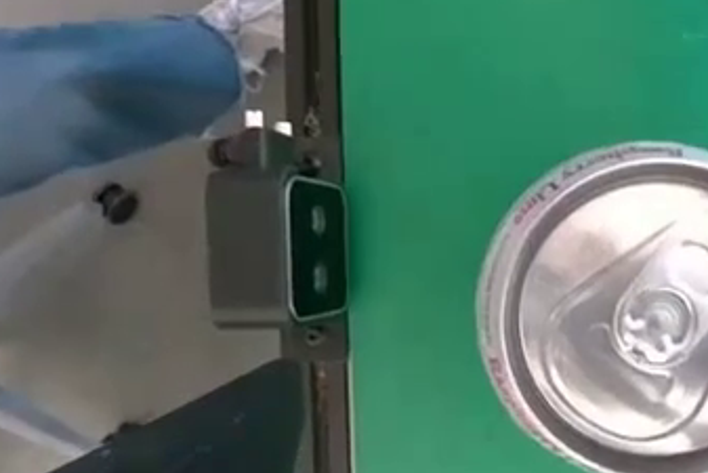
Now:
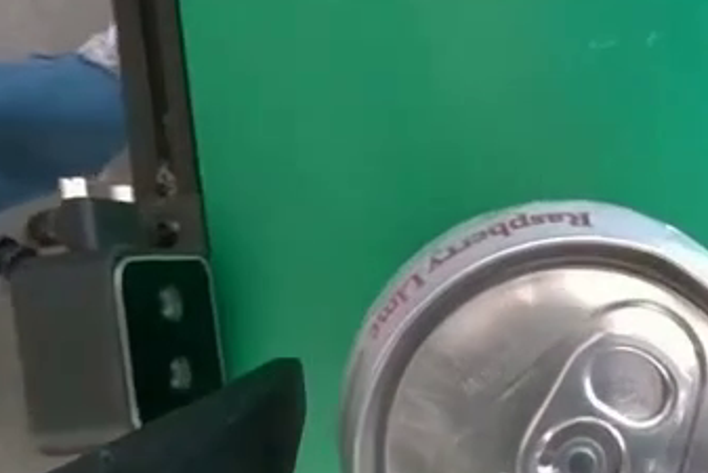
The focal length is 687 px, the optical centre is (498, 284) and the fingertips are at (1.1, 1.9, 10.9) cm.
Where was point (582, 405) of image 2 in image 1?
[664, 279]
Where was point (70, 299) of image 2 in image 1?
[248, 206]
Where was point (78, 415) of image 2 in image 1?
[251, 298]
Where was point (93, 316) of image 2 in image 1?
[266, 221]
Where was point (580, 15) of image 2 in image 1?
[678, 8]
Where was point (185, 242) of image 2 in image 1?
[326, 175]
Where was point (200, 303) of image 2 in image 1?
[337, 224]
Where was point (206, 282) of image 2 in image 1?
[342, 208]
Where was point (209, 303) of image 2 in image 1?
[342, 225]
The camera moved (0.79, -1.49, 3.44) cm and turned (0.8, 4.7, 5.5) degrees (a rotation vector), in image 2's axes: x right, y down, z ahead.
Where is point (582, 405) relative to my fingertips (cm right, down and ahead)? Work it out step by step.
In image 1: (664, 279)
Lens distortion: small
Corrected for the turn = (664, 279) rotated by (-0.8, -4.7, -5.5) degrees = (605, 276)
Disparity in y = 276 - 405 = -129 px
Pixels from centre = 276 - 284 = -8 px
Depth = (focal length * move down - pixels from centre * move ahead) / disparity = (687 * (-1.49) - (-8) * 3.44) / (-129) = (-1023.63 - (-27.52)) / (-129) = -996.11 / (-129) = 7.7 cm
Right of the camera = (x - centre x) * depth / focal length = (582 - 498) * 7.7 / 687 = 0.9 cm
Down from the camera = (y - centre y) * depth / focal length = (405 - 284) * 7.7 / 687 = 1.4 cm
Offset = (right, down, depth) - fingertips = (0.9, 1.4, 7.7) - (1.1, 1.9, 10.9) = (-0.2, -0.5, -3.2) cm
Would the fingertips close on that exact spot? maybe
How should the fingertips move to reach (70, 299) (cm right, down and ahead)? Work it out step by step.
In image 1: (248, 206)
Lens distortion: small
Corrected for the turn = (248, 206) rotated by (-0.8, -4.7, -5.5) degrees = (176, 241)
Disparity in x = 176 - 70 = 106 px
Pixels from centre = 176 - 498 = -322 px
Depth = (focal length * move right - pixels from centre * move ahead) / disparity = (687 * 0.79 - (-322) * 3.44) / 106 = (542.73 - (-1107.68)) / 106 = 1650.41 / 106 = 15.6 cm
Right of the camera = (x - centre x) * depth / focal length = (70 - 498) * 15.6 / 687 = -9.7 cm
Down from the camera = (y - centre y) * depth / focal length = (299 - 284) * 15.6 / 687 = 0.3 cm
Offset = (right, down, depth) - fingertips = (-9.7, 0.3, 15.6) - (1.1, 1.9, 10.9) = (-10.8, -1.6, 4.7) cm
Would the fingertips close on that exact spot? no
